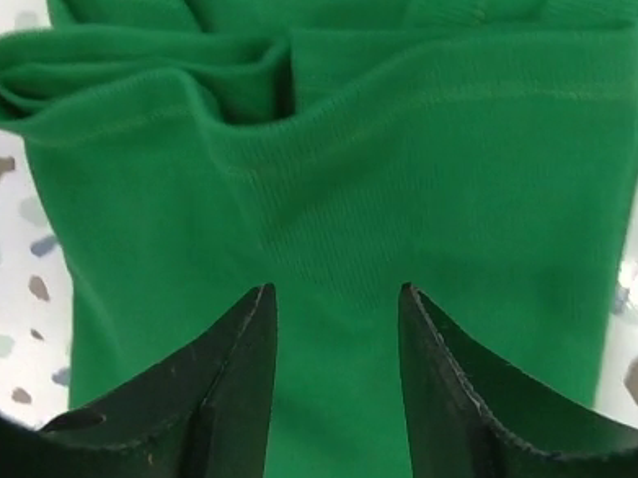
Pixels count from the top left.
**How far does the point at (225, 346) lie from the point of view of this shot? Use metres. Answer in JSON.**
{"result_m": 0.104}

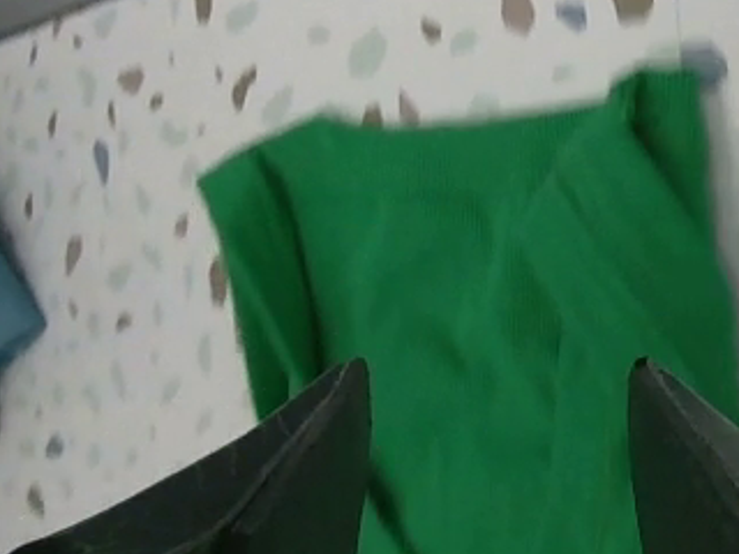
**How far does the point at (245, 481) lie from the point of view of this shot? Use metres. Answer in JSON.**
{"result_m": 0.096}

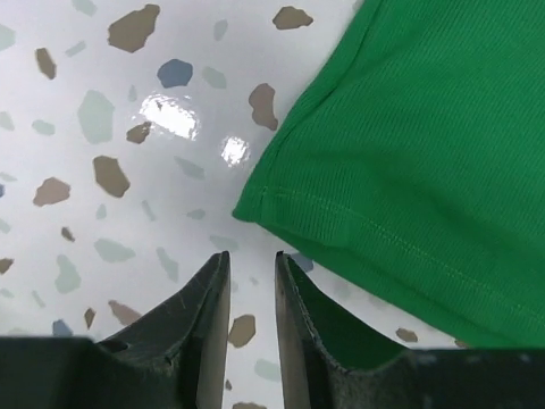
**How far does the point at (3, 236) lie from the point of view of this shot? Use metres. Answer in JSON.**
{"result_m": 0.227}

